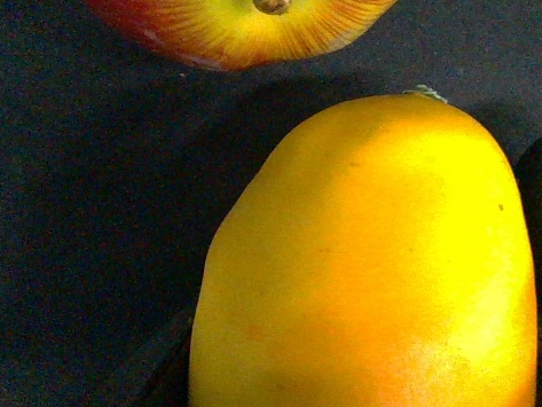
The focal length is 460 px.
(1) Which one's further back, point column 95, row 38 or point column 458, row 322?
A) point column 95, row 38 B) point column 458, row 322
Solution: A
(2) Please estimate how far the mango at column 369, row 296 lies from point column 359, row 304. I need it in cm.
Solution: 0.2 centimeters
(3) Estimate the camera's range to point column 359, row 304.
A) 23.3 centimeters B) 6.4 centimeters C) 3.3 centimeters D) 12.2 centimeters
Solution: B
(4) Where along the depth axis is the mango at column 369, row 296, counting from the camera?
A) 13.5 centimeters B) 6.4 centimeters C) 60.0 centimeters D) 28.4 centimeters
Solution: B
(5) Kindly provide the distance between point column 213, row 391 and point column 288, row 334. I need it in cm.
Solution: 1.6 centimeters
